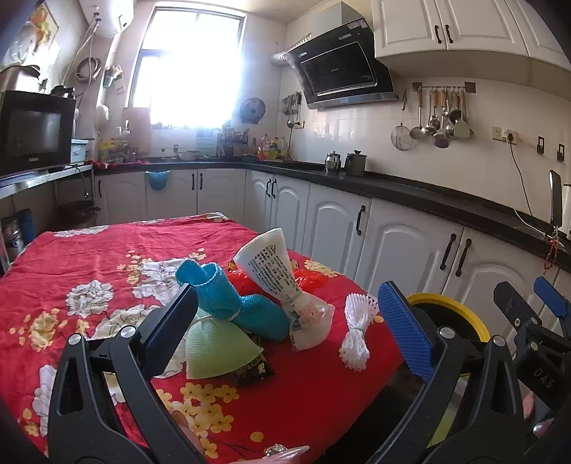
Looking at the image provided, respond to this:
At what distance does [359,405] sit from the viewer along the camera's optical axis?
0.181 metres

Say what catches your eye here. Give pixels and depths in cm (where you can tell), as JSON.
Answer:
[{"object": "blue foam net", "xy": [221, 296]}, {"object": "red floral tablecloth", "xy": [106, 250], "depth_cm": 42.4}, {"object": "dark wrapper", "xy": [253, 373], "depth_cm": 20.2}, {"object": "microwave", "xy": [32, 131]}, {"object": "printed white plastic bag", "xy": [271, 271], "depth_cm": 25.9}, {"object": "pale green foam net", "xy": [217, 346]}]

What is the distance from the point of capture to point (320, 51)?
122.9 centimetres

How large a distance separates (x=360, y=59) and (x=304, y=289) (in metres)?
1.492

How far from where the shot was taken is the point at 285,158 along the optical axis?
2.170m

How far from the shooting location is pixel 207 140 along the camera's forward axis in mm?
2024

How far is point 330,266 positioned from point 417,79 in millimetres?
1293

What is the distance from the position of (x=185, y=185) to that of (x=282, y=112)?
4.554 ft

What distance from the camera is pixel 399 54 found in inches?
30.48

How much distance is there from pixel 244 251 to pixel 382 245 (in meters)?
0.689

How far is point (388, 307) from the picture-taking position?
98mm

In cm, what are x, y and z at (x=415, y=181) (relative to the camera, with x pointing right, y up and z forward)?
(79.6, 27.8, 115.6)

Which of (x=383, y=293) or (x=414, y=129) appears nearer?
(x=383, y=293)

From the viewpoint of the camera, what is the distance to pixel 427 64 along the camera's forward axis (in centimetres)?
76.5

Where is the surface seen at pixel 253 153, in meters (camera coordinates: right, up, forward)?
(-0.331, 0.761, 2.182)

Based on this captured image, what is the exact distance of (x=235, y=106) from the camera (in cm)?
206.7

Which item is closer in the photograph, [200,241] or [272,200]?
[200,241]

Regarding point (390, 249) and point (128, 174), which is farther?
point (128, 174)
